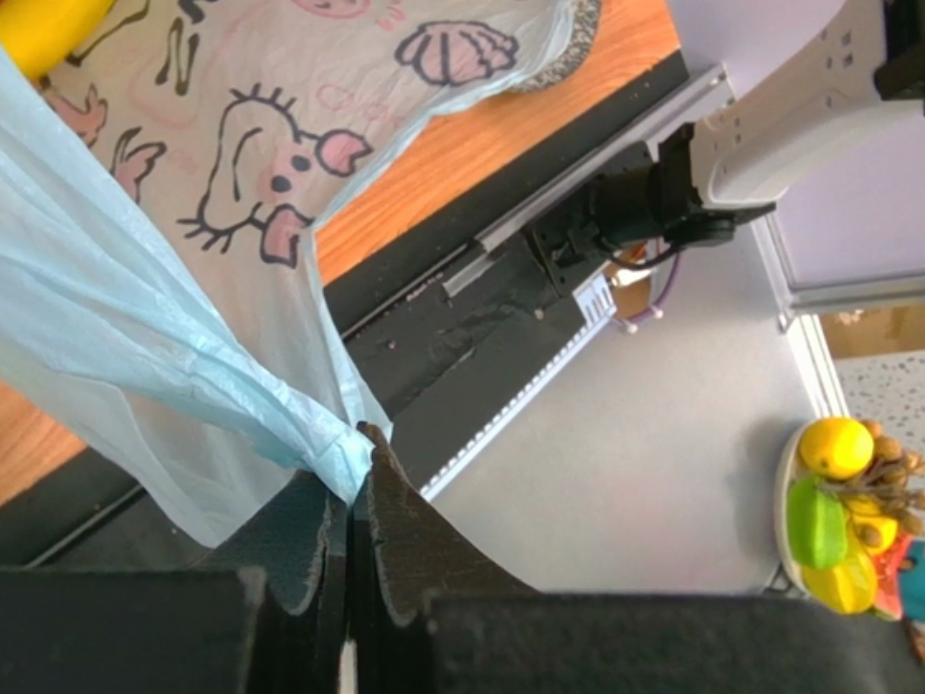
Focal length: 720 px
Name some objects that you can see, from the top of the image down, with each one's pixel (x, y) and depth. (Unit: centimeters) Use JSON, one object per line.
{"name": "yellow lemon", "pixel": [833, 448], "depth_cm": 76.2}
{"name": "fruit bowl", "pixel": [790, 468], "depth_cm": 78.3}
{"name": "green fruit", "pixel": [818, 532], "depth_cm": 74.1}
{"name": "yellow lemon", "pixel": [876, 532], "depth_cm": 76.6}

